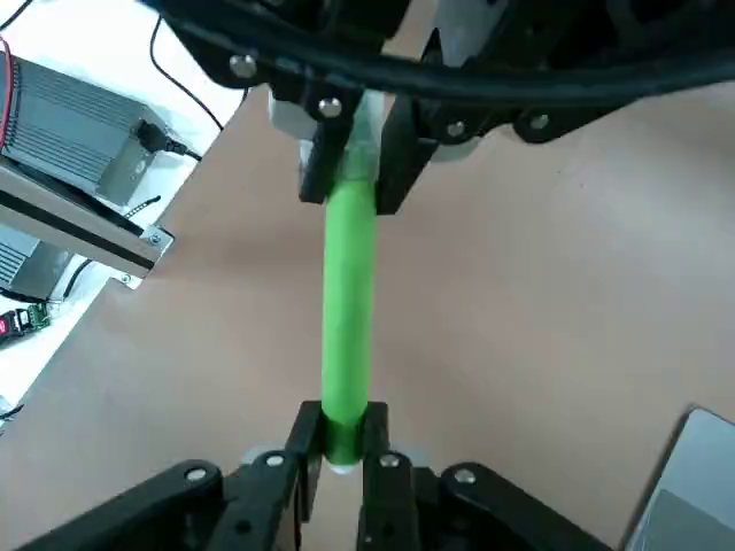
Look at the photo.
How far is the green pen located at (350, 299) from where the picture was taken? That's 4.8 in.
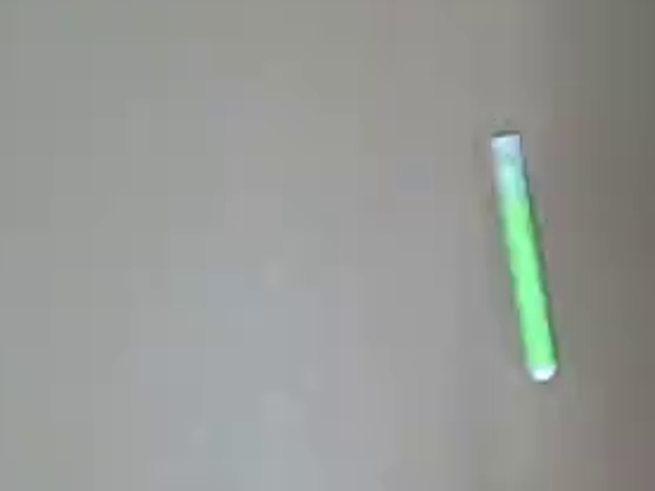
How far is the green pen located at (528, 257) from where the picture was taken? That's 19.3 in.
